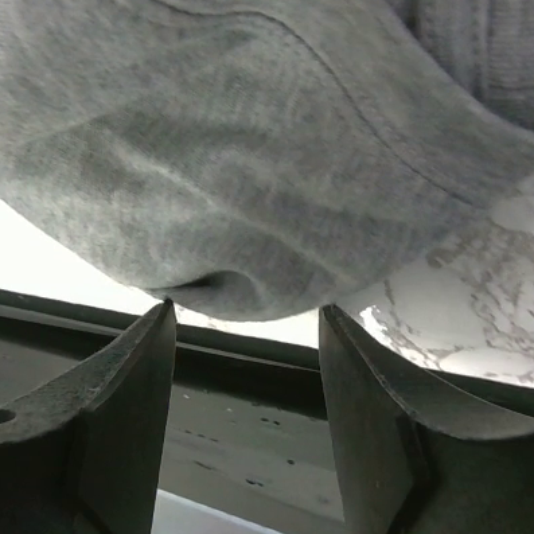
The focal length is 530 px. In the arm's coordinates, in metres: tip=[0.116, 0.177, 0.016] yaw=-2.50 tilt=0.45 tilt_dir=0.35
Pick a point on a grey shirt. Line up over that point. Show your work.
Grey shirt: at (245, 112)
Going straight down, the gripper lands at: (260, 292)
Gap right in the picture ≈ -0.002 m
Gap up in the picture ≈ 0.060 m
Picture right, in the arm's axes = (cos(yaw), sin(yaw)) = (cos(-2.50), sin(-2.50)) = (-0.801, -0.598)
Picture up, in the arm's axes = (-sin(yaw), cos(yaw)) = (0.598, -0.801)
Move = gap right · picture right + gap up · picture up = -0.002 · (-0.801, -0.598) + 0.060 · (0.598, -0.801) = (0.037, -0.047) m
New position = tip + move = (0.116, 0.177) + (0.037, -0.047) = (0.153, 0.130) m
Distance to move = √(0.037² + (-0.047)²) = 0.060 m
Lined up to begin with (within 0.02 m)? 0.060 ≥ 0.02, so no
